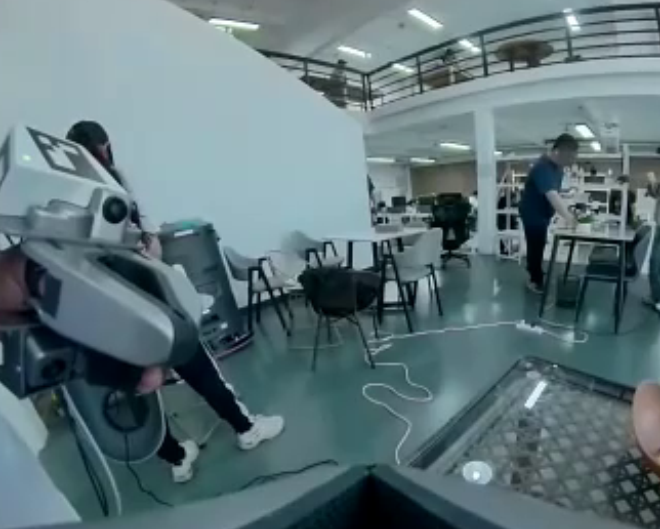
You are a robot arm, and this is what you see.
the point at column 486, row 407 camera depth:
51.5 centimetres
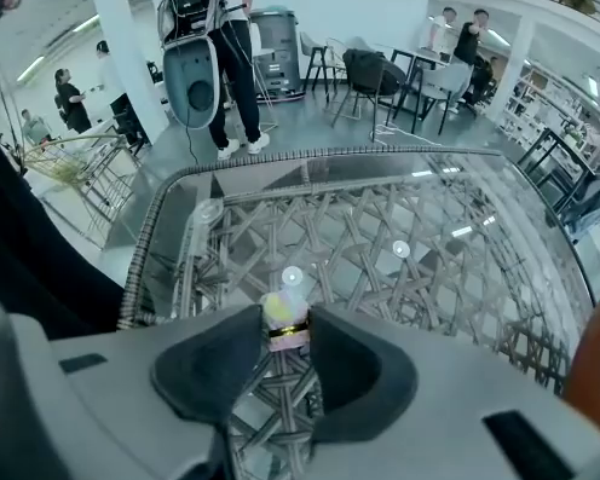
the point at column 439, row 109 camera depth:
183.6 centimetres
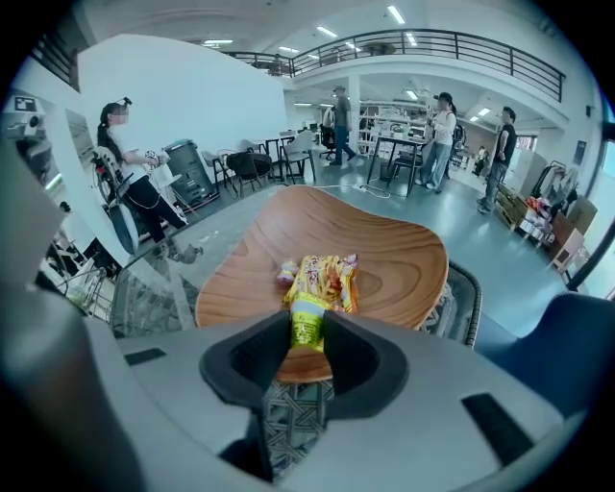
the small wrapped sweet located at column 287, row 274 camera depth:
18.6 centimetres
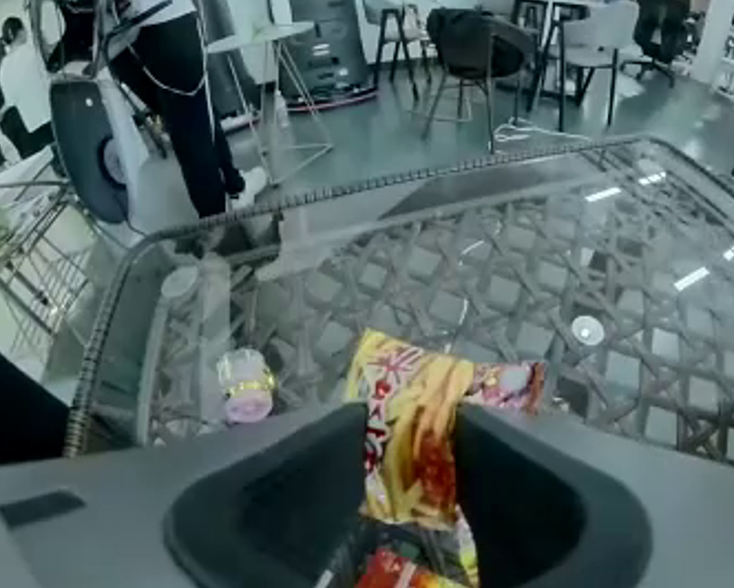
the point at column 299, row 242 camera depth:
27.9 centimetres
